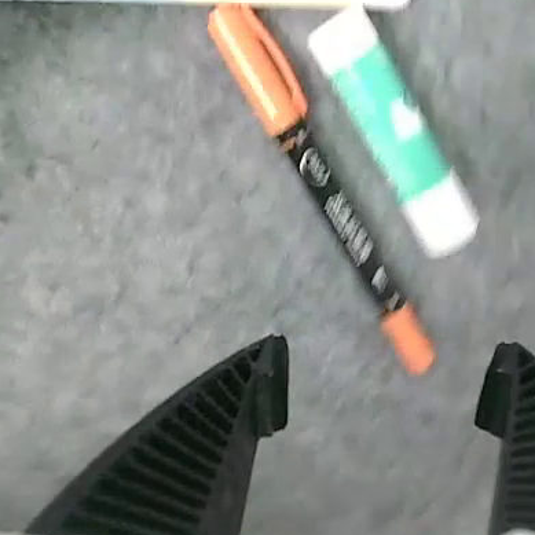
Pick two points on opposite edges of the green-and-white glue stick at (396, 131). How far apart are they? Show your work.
Real size ≈ 2.1 cm
Edges: (367, 149), (422, 117)
Size in the image = √((422 − 367)² + (149 − 117)²) = 64 px
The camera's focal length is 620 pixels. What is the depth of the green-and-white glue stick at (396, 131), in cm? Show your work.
Depth = focal length × real size / size in the image = 620 × 2.1 / 64 = 20.3 cm
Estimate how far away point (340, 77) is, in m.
0.201
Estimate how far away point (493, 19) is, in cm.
21.0
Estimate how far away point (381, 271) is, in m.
0.222
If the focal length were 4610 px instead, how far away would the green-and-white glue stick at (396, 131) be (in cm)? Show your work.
Depth = focal length × real size / size in the image = 4610 × 2.1 / 64 = 151.3 cm
